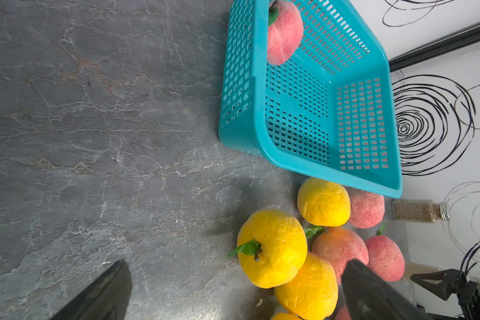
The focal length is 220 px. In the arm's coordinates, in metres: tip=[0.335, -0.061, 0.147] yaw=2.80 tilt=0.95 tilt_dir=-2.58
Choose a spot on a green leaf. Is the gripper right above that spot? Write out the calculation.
Green leaf: pixel (250, 247)
Going straight down, the gripper lands at: (131, 231)
Error right in the picture ~ 0.110 m
Error up in the picture ~ -0.022 m
Picture right, in the arm's axes = (cos(yaw), sin(yaw)) = (cos(2.80), sin(2.80)) = (-0.942, 0.335)
Picture up, in the arm's axes = (-sin(yaw), cos(yaw)) = (-0.335, -0.942)
Move = error right * picture right + error up * picture up = 0.110 * (-0.942, 0.335) + (-0.022) * (-0.335, -0.942) = (-0.096, 0.058) m
Target = tip + move = (0.335, -0.061) + (-0.096, 0.058) = (0.239, -0.003) m
Length of the move = sqrt((-0.096)**2 + 0.058**2) = 0.112 m
Lined up (within 0.02 m)? 0.112 >= 0.02, so no
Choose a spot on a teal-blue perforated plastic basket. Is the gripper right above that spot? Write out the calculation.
Teal-blue perforated plastic basket: pixel (308, 111)
Going straight down, the gripper lands at: (131, 231)
Error right in the picture ~ 0.288 m
Error up in the picture ~ 0.169 m
Picture right, in the arm's axes = (cos(yaw), sin(yaw)) = (cos(2.80), sin(2.80)) = (-0.942, 0.335)
Picture up, in the arm's axes = (-sin(yaw), cos(yaw)) = (-0.335, -0.942)
Move = error right * picture right + error up * picture up = 0.288 * (-0.942, 0.335) + 0.169 * (-0.335, -0.942) = (-0.328, -0.063) m
Target = tip + move = (0.335, -0.061) + (-0.328, -0.063) = (0.007, -0.124) m
Length of the move = sqrt((-0.328)**2 + (-0.063)**2) = 0.334 m
Lined up (within 0.02 m)? 0.334 >= 0.02, so no
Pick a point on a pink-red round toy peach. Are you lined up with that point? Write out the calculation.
Pink-red round toy peach: pixel (285, 20)
Going straight down, the gripper lands at: (131, 231)
Error right in the picture ~ 0.142 m
Error up in the picture ~ 0.232 m
Picture right, in the arm's axes = (cos(yaw), sin(yaw)) = (cos(2.80), sin(2.80)) = (-0.942, 0.335)
Picture up, in the arm's axes = (-sin(yaw), cos(yaw)) = (-0.335, -0.942)
Move = error right * picture right + error up * picture up = 0.142 * (-0.942, 0.335) + 0.232 * (-0.335, -0.942) = (-0.211, -0.171) m
Target = tip + move = (0.335, -0.061) + (-0.211, -0.171) = (0.124, -0.232) m
Length of the move = sqrt((-0.211)**2 + (-0.171)**2) = 0.272 m
Lined up (within 0.02 m)? 0.272 >= 0.02, so no
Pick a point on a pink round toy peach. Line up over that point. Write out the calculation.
Pink round toy peach: pixel (368, 203)
Going straight down, the gripper lands at: (131, 231)
Error right in the picture ~ 0.379 m
Error up in the picture ~ 0.016 m
Picture right, in the arm's axes = (cos(yaw), sin(yaw)) = (cos(2.80), sin(2.80)) = (-0.942, 0.335)
Picture up, in the arm's axes = (-sin(yaw), cos(yaw)) = (-0.335, -0.942)
Move = error right * picture right + error up * picture up = 0.379 * (-0.942, 0.335) + 0.016 * (-0.335, -0.942) = (-0.362, 0.112) m
Target = tip + move = (0.335, -0.061) + (-0.362, 0.112) = (-0.027, 0.051) m
Length of the move = sqrt((-0.362)**2 + 0.112**2) = 0.379 m
Already lined up (within 0.02 m)? 0.379 >= 0.02, so no
